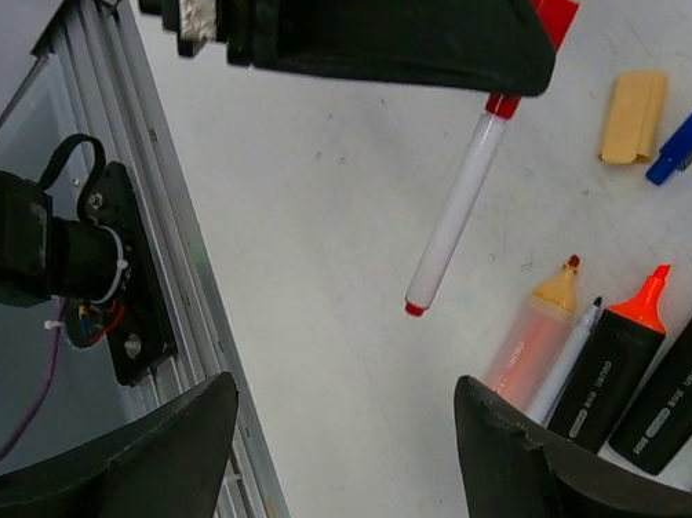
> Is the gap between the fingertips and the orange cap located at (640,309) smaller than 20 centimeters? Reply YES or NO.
YES
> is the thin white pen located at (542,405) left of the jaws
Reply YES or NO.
NO
